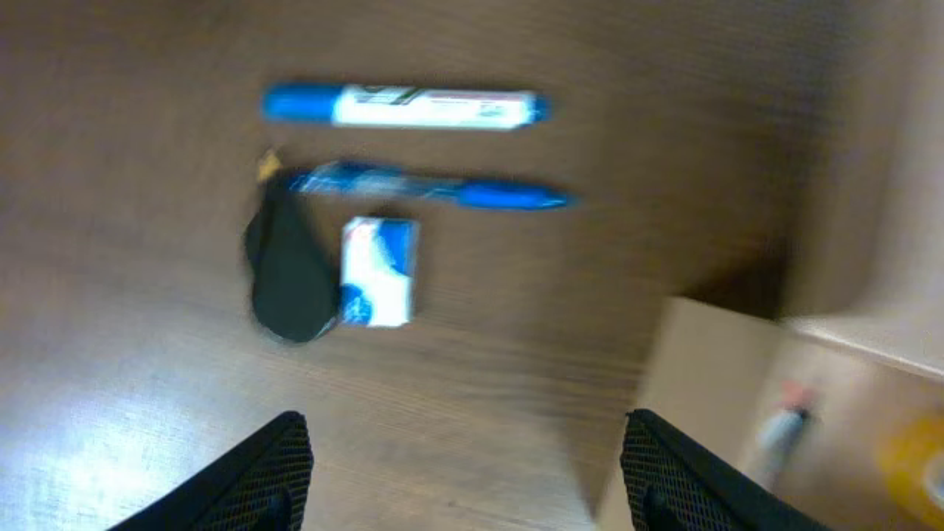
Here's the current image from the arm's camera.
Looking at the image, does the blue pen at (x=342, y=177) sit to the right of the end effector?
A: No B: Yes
A: No
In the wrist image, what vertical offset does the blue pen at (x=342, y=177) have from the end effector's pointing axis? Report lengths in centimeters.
0.4 centimeters up
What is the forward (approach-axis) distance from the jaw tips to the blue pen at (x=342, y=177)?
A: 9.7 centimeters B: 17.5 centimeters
B: 17.5 centimeters
